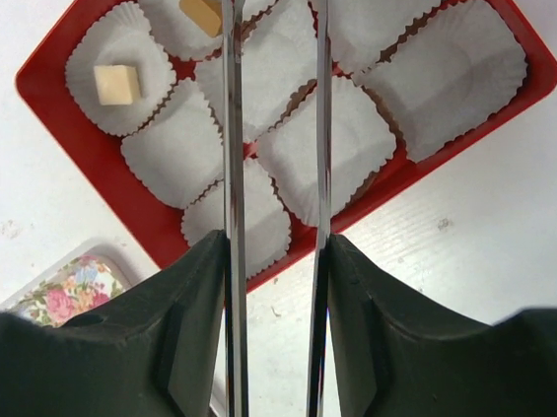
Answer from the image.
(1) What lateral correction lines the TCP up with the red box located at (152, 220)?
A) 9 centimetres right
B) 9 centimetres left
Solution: B
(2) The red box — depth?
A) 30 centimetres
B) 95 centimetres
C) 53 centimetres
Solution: A
